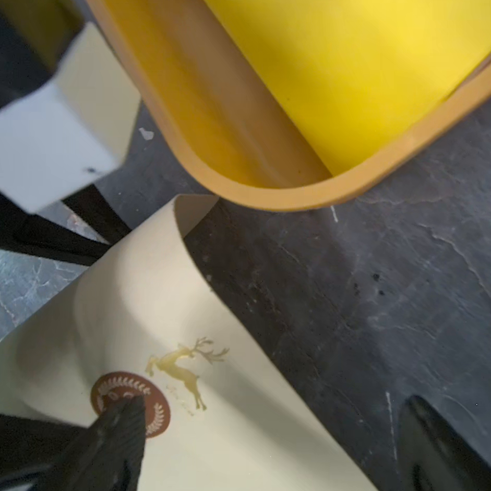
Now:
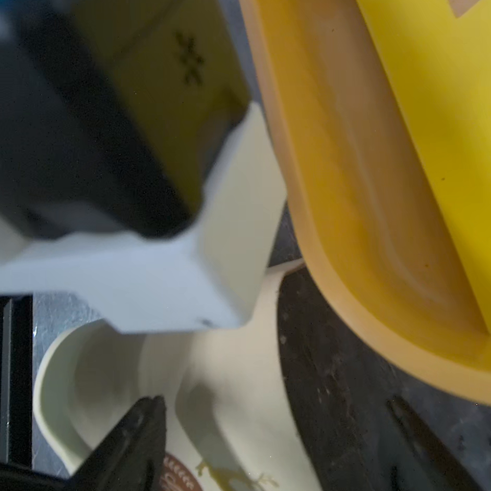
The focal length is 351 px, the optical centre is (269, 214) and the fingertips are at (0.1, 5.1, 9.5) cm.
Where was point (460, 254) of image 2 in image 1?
[314, 148]
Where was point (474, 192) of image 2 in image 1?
[310, 100]
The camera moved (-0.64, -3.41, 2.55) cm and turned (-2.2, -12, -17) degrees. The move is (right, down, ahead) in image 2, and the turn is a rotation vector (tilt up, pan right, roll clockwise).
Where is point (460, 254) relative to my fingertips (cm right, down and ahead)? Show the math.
In image 1: (314, 148)
Lens distortion: small, but non-square pixels can throw off triangulation
Depth ≈ 12.3 cm
Right of the camera = (x − centre x) × depth / focal length = (460 − 269) × 12.3 / 351 = 6.7 cm
Down from the camera = (y − centre y) × depth / focal length = (254 − 214) × 12.3 / 351 = 1.4 cm
Offset = (right, down, depth) − fingertips = (6.7, 1.4, 12.3) − (0.1, 5.1, 9.5) = (6.6, -3.7, 2.8) cm
Between the fingers? no
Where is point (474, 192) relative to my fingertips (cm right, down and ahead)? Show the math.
In image 1: (310, 100)
Lens distortion: small, but non-square pixels can throw off triangulation
Depth ≈ 12.0 cm
Right of the camera = (x − centre x) × depth / focal length = (474 − 269) × 12.0 / 351 = 7.0 cm
Down from the camera = (y − centre y) × depth / focal length = (192 − 214) × 12.0 / 351 = -0.8 cm
Offset = (right, down, depth) − fingertips = (7.0, -0.8, 12.0) − (0.1, 5.1, 9.5) = (6.9, -5.9, 2.5) cm
Between the fingers? no
